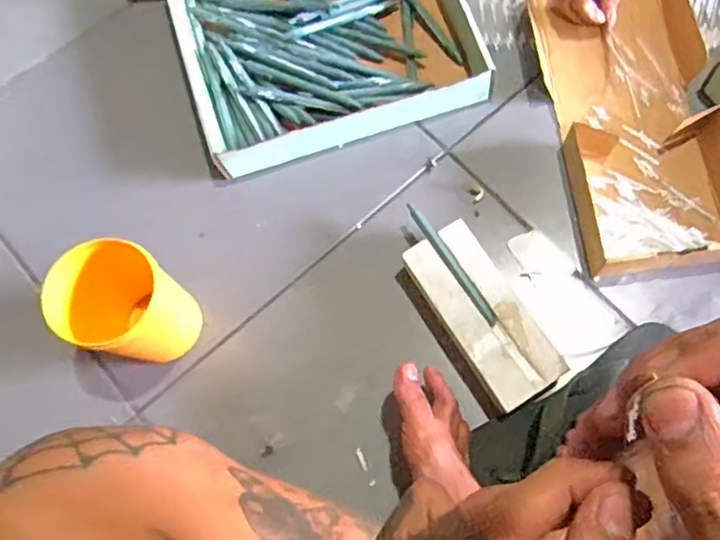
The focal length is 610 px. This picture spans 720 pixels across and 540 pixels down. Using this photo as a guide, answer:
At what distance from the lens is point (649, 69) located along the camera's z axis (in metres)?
0.64

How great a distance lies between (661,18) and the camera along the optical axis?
2.069 ft

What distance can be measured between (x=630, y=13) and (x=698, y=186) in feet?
0.69

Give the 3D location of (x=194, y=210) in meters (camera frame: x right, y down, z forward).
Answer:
(-0.169, -0.062, 0.670)

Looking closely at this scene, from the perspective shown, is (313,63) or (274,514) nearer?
(274,514)

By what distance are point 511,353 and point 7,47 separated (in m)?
0.66

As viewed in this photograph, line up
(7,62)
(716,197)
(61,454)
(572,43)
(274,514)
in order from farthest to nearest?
1. (7,62)
2. (572,43)
3. (716,197)
4. (274,514)
5. (61,454)

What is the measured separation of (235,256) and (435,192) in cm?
21.8

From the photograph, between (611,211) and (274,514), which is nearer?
(274,514)

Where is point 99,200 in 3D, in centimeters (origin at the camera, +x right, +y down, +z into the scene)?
(-26.5, -7.3, 68.1)

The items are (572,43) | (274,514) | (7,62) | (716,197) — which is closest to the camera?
(274,514)

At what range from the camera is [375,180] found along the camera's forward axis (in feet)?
2.17

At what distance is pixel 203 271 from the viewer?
652 mm

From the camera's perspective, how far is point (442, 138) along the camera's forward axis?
0.66 meters

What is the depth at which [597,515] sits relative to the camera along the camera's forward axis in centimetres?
17.8

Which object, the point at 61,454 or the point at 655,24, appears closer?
the point at 61,454

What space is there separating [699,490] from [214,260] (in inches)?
22.11

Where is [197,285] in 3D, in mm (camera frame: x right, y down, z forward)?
(-161, 15, 649)

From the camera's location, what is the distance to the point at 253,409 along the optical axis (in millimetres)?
604

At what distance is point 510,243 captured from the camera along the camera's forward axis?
608mm

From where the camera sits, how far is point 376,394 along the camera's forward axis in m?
0.59

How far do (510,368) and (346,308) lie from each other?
7.29 inches

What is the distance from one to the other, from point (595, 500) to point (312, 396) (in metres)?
0.45
